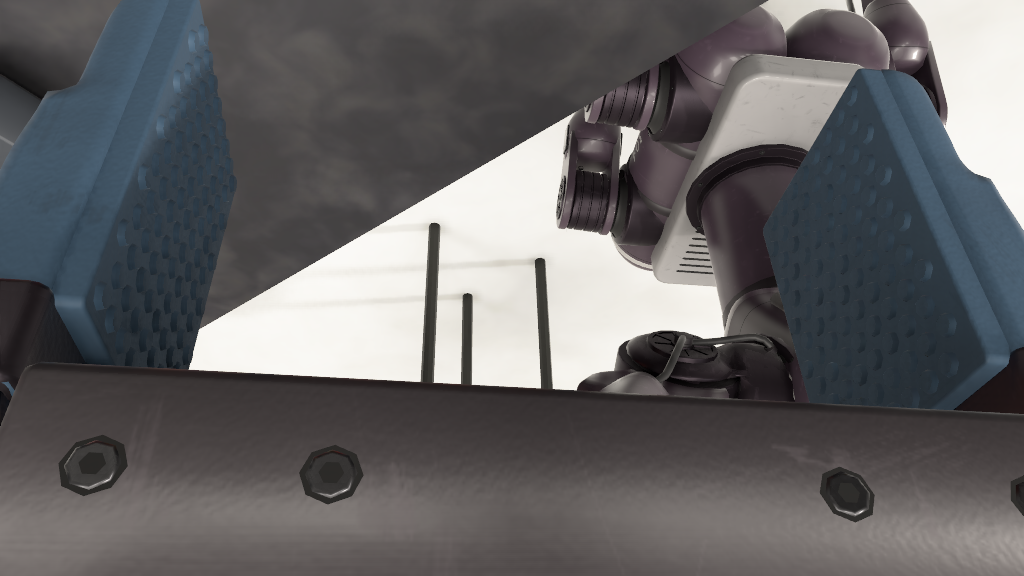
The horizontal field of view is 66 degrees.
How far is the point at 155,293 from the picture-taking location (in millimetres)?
96

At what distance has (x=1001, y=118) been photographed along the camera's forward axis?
1.820m

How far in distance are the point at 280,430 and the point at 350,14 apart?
51.4 cm

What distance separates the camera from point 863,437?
2.82 inches

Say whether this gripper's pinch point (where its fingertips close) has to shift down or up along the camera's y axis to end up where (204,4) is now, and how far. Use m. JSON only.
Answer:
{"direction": "up", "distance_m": 0.161}

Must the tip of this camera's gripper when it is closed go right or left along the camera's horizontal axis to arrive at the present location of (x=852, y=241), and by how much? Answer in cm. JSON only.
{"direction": "right", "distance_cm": 4.8}

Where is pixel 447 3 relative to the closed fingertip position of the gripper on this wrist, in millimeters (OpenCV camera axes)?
(-45, -162, 397)

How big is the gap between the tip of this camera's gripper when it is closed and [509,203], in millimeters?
1892

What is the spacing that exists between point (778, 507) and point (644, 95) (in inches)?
41.50

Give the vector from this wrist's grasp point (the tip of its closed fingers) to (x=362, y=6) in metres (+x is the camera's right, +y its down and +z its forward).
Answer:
(-0.101, -0.161, 0.398)

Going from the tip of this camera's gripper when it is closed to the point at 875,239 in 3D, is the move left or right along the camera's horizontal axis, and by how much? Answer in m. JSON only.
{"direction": "right", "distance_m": 0.049}

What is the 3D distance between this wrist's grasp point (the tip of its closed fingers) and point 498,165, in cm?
179.6

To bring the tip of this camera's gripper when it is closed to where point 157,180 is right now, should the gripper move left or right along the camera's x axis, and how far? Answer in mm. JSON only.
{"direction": "left", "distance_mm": 45}

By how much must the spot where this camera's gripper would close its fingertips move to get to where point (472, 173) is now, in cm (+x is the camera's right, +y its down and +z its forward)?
(-9.8, -25.1, 179.5)

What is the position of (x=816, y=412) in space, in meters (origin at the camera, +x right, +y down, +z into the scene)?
(0.028, 0.011, 0.073)

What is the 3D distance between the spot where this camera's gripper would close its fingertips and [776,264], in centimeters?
5.2

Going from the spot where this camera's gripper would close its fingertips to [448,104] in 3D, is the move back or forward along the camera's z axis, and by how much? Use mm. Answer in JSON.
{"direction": "forward", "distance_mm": 465}

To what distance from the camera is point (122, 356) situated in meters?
0.088

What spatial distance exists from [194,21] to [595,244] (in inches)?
81.12

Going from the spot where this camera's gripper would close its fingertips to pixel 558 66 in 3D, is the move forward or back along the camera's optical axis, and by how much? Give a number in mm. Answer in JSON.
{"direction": "forward", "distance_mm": 440}
